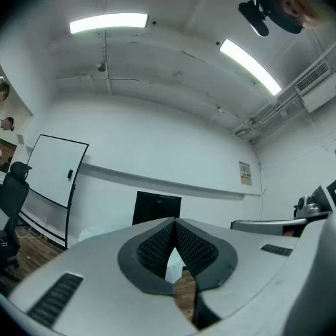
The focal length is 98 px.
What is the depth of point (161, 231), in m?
0.081
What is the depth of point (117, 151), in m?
1.325
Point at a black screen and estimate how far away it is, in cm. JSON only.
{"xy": [156, 209], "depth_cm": 80.8}
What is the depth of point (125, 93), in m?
1.600
